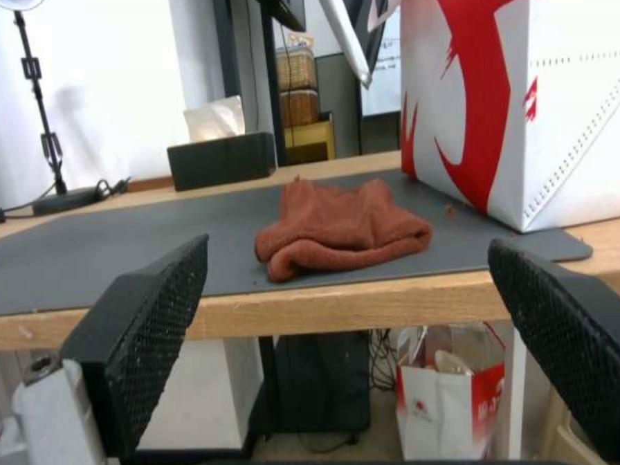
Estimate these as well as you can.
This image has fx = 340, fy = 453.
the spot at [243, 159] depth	30.2 in.
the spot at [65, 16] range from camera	36.3 in.
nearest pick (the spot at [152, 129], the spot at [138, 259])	The spot at [138, 259].
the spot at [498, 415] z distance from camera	33.4 in.
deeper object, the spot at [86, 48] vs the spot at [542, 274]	The spot at [86, 48].
